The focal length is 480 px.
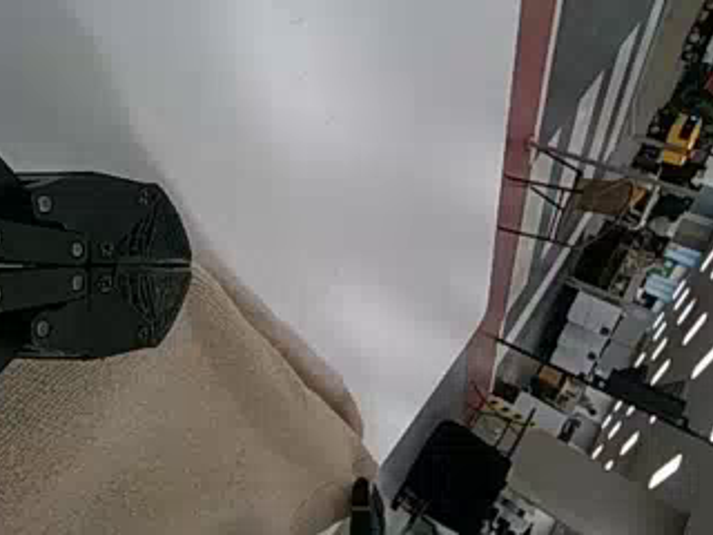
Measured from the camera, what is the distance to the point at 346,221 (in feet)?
1.221

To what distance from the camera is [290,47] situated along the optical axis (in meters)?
0.254

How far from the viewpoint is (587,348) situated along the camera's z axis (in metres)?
8.261

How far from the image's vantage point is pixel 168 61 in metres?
0.203

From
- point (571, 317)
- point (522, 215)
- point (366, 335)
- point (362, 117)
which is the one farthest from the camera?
point (571, 317)

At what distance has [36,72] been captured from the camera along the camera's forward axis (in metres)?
0.166

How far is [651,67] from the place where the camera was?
590.4 centimetres

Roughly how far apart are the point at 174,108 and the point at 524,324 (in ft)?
22.299

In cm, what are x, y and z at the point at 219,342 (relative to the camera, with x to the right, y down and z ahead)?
(-7.6, 4.1, 26.6)

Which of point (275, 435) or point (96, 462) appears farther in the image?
point (275, 435)

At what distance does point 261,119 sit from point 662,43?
713.2 centimetres

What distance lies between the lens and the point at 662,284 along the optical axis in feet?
27.311

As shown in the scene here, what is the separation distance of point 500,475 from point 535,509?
4.621ft

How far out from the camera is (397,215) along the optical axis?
1.434 ft

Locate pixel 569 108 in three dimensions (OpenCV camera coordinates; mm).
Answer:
(1733, -1300, 3921)

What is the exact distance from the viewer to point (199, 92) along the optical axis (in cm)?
22.1

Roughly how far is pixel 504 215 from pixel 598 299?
5525mm

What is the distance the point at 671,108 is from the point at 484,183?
9253mm

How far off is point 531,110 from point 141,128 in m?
3.433

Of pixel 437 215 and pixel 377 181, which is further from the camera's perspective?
pixel 437 215

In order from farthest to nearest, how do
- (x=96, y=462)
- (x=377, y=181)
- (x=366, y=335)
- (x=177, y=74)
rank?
(x=366, y=335), (x=377, y=181), (x=96, y=462), (x=177, y=74)

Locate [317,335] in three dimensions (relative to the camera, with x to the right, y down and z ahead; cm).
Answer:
(-3.3, 5.8, 41.2)

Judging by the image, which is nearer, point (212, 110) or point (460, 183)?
point (212, 110)
